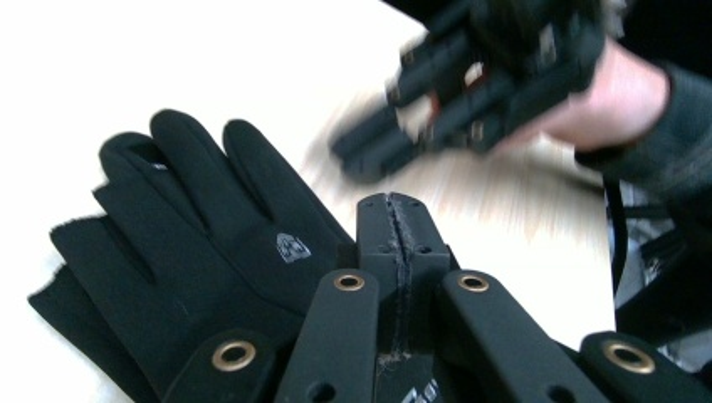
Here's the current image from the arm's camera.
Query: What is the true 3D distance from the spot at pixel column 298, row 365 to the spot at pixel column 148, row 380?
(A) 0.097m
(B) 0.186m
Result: (A) 0.097m
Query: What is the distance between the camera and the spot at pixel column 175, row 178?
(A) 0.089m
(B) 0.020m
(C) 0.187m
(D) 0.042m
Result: (C) 0.187m
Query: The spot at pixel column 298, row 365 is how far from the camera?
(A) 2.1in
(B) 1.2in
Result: (A) 2.1in
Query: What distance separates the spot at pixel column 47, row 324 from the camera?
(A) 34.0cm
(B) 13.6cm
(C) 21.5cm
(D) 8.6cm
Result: (B) 13.6cm
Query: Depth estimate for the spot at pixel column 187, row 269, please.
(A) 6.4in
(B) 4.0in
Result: (A) 6.4in
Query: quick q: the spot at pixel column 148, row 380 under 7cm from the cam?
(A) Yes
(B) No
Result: (B) No
